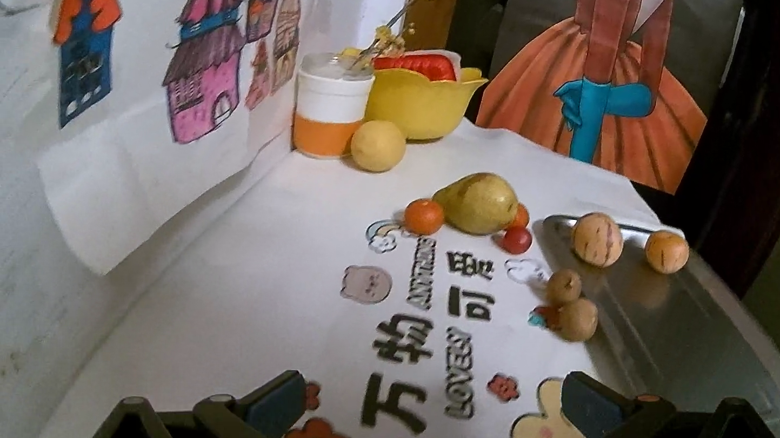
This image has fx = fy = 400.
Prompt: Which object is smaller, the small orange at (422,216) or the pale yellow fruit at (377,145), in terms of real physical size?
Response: The small orange

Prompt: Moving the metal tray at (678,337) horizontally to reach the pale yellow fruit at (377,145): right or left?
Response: Left

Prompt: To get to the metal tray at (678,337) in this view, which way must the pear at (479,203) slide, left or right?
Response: Right

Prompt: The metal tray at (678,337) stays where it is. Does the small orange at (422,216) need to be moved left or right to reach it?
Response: Right

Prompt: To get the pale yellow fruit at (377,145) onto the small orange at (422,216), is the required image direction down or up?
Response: Down

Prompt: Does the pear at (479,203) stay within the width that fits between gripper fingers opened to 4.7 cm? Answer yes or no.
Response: No

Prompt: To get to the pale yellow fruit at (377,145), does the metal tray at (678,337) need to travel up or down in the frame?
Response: Up

